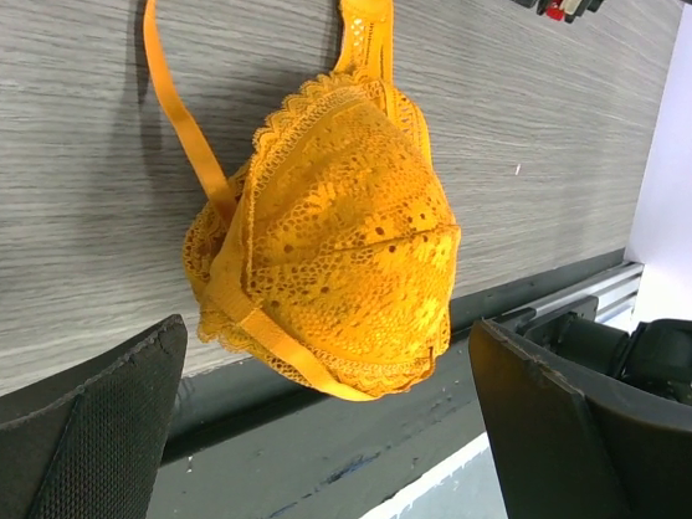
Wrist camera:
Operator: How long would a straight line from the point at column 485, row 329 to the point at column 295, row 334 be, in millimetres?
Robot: 55 mm
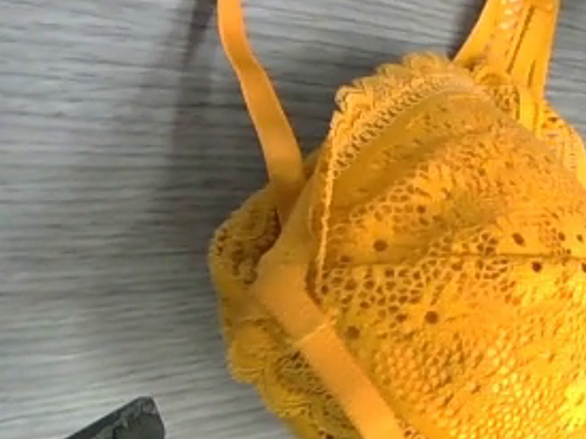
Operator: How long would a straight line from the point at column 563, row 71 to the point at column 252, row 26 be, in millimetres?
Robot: 130 mm
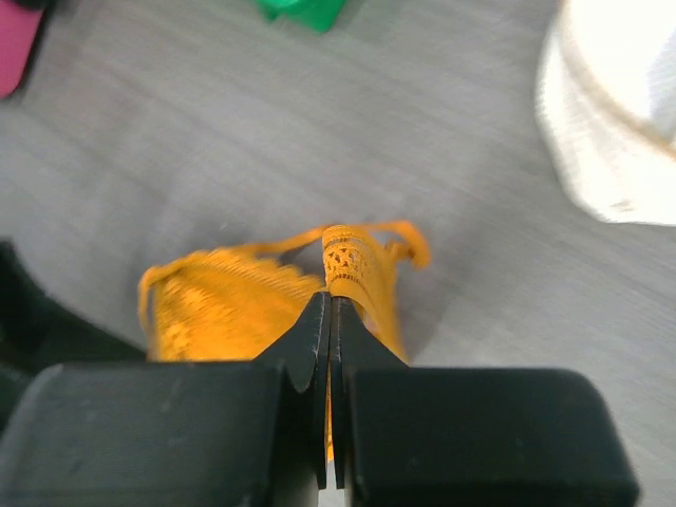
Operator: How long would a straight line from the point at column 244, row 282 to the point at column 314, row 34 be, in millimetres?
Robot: 180 mm
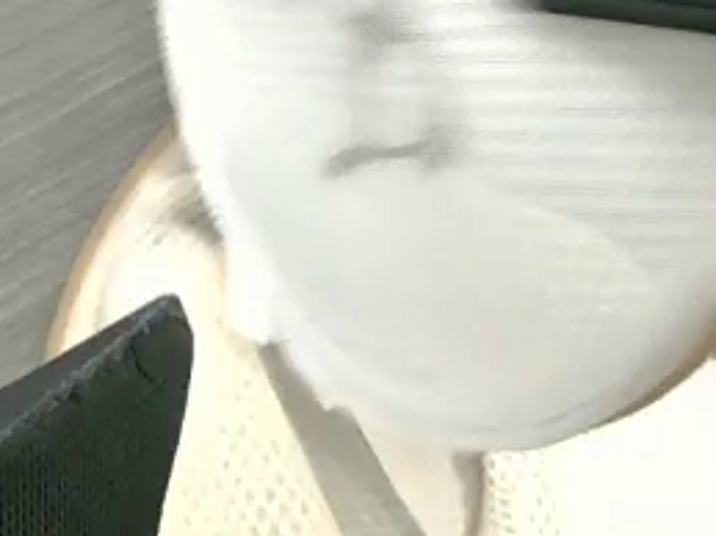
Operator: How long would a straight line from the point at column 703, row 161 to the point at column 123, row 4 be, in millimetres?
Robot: 256 mm
